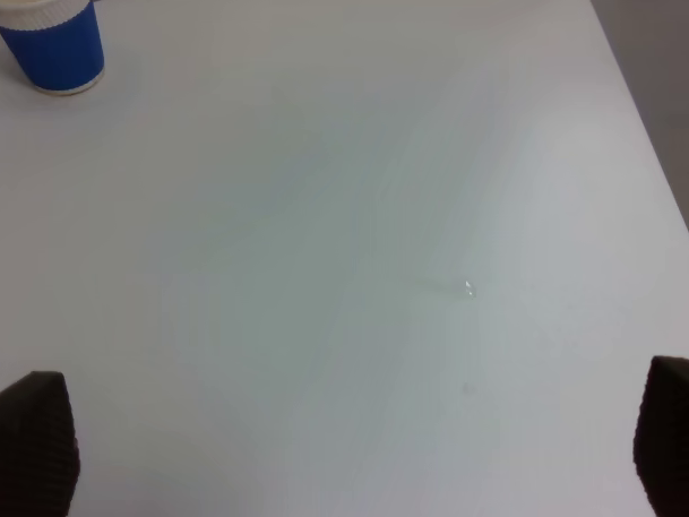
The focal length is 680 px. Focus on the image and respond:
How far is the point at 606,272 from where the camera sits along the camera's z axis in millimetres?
428

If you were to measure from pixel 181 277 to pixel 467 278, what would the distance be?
17.7cm

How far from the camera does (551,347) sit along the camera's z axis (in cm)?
39.5

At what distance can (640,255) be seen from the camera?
1.430 feet

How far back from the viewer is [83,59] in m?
0.496

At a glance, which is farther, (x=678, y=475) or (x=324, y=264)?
(x=324, y=264)

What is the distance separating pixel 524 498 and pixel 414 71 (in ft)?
1.089

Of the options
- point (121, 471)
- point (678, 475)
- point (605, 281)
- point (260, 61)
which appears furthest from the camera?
point (260, 61)

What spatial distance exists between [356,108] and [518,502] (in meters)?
0.300

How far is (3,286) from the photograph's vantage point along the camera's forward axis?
0.415 m

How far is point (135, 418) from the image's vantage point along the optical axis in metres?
0.367

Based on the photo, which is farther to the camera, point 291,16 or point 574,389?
point 291,16

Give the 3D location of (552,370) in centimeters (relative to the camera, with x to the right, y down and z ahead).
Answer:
(11.7, 6.3, 38.7)

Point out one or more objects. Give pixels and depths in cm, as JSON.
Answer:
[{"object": "blue cup", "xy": [50, 35], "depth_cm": 46.6}]

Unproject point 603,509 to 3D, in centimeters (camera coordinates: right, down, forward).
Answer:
(12.9, 12.5, 34.3)

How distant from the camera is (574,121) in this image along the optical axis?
50.8 centimetres

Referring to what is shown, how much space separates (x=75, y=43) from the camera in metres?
0.483

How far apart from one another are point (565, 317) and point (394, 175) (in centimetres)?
14.9
